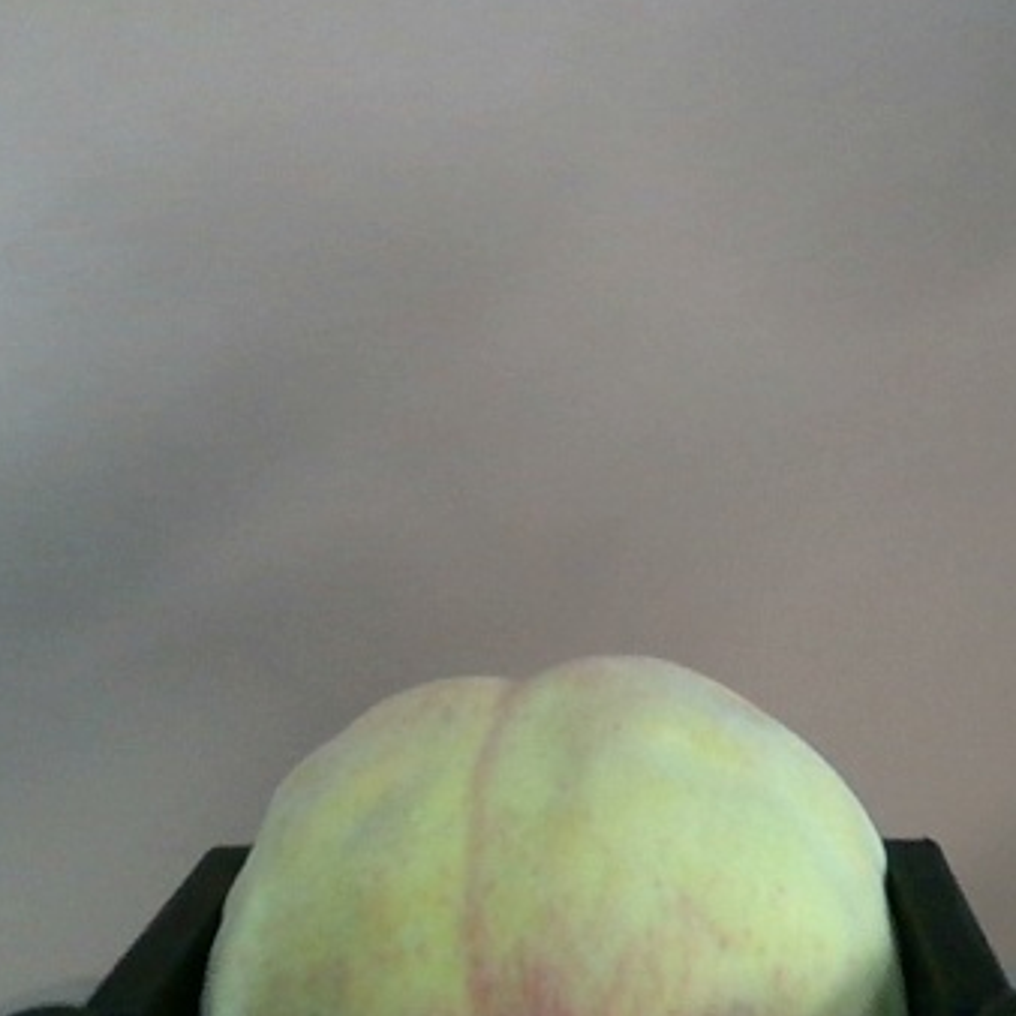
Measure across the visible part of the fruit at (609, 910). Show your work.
Real size ≈ 7.3 cm
Edges: (226, 910), (885, 910)
Size in pixels = 885 - 226 = 659 px
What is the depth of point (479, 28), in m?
0.303
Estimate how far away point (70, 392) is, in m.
0.323
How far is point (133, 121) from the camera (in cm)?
29.8
